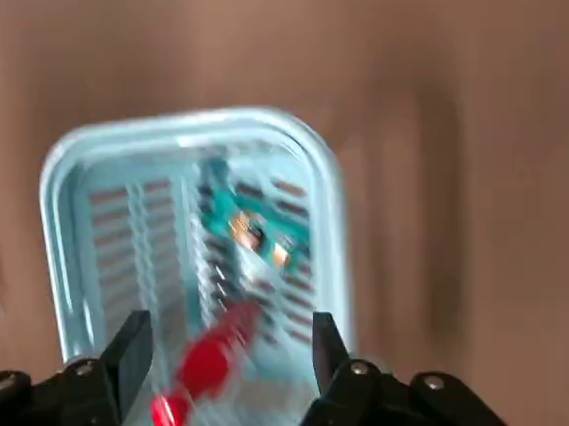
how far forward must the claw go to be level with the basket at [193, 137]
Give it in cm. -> 11.8 centimeters
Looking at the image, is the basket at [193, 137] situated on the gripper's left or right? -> Left
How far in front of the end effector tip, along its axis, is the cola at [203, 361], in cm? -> 17.2 centimeters
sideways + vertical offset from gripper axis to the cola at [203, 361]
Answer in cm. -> Left by 3.7 centimeters / down by 12.0 centimeters
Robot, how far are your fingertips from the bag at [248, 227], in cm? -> 29.1 centimeters
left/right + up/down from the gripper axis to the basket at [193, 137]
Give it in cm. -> Left by 3.3 centimeters / up by 7.6 centimeters
